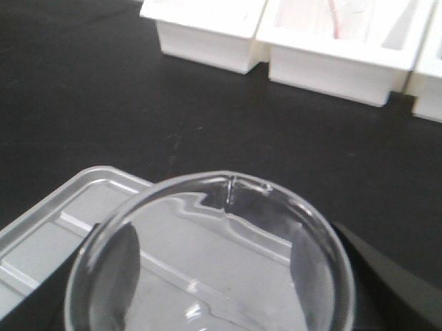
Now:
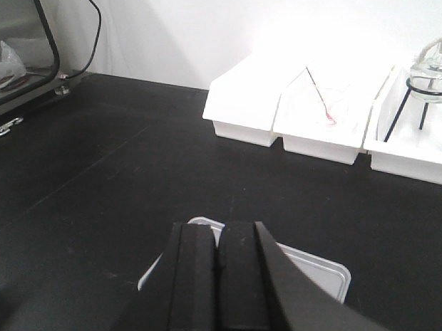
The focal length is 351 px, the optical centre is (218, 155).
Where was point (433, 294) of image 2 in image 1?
out of view
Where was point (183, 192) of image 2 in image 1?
[85, 124]
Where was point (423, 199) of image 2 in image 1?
out of view
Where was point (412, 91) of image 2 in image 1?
out of view
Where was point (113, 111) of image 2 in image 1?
[9, 12]
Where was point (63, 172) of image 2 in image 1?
out of view
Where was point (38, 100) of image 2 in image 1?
out of view
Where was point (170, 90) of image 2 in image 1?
out of view
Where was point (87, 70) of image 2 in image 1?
out of view
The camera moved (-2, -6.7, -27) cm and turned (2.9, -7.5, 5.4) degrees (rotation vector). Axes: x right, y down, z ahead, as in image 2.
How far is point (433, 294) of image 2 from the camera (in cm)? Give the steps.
Match in image 1: out of view, so can't triangulate
Depth: about 40.7 cm
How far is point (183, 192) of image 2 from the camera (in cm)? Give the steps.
Match in image 1: (85, 124)
Lens distortion: small
Corrected for the turn = (85, 124) rotated by (-2.9, 7.5, -5.4) degrees = (134, 153)
Shift in x = 134 - 183 = -49 px
Pixels from centre = 134 - 218 = -84 px
Depth = (focal length * move right - pixels from centre * move ahead) / shift = (351 * (-2) - (-84) * (-27)) / (-49) = (-702 - 2268) / (-49) = -2970 / (-49) = 60.6 cm
